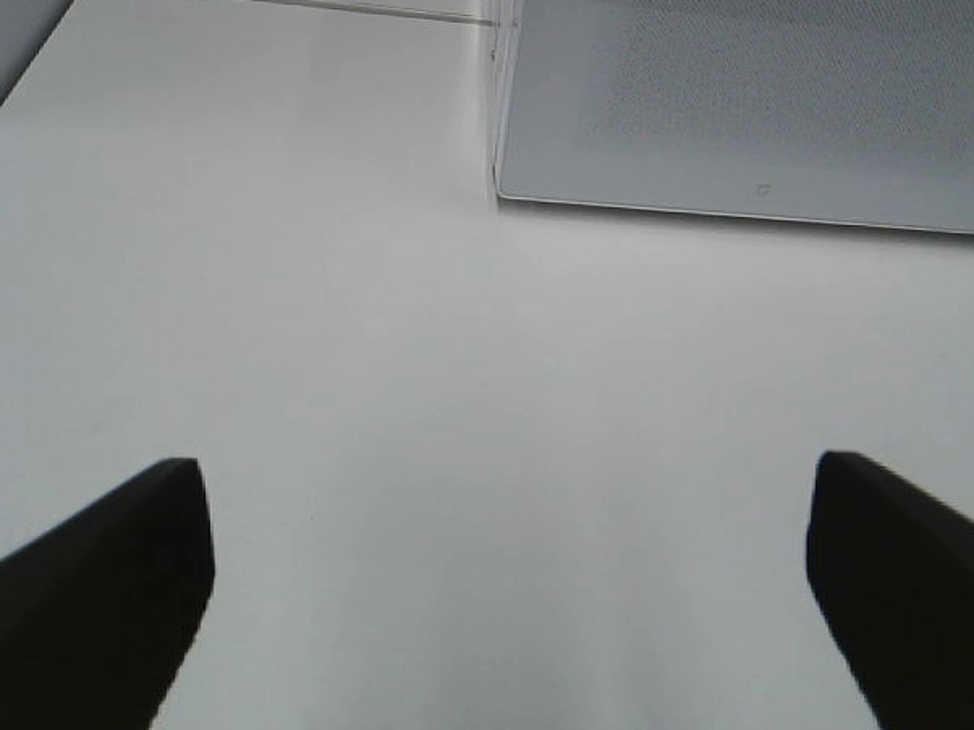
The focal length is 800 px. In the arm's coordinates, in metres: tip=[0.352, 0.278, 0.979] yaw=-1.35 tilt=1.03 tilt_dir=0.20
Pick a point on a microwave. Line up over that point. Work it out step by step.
Microwave: at (761, 83)
Where the gripper would land: below the picture
Gap right in the picture ≈ 0.150 m
Gap up in the picture ≈ 0.332 m
Picture right, in the arm's axes = (cos(yaw), sin(yaw)) = (cos(-1.35), sin(-1.35)) = (0.219, -0.976)
Picture up, in the arm's axes = (-sin(yaw), cos(yaw)) = (0.976, 0.219)
Move = gap right · picture right + gap up · picture up = 0.150 · (0.219, -0.976) + 0.332 · (0.976, 0.219) = (0.357, -0.074) m
Target = tip + move = (0.352, 0.278) + (0.357, -0.074) = (0.709, 0.204) m
Length of the move = √(0.357² + (-0.074)²) = 0.365 m
Lined up to begin with (within 0.02 m)? 0.365 ≥ 0.02, so no
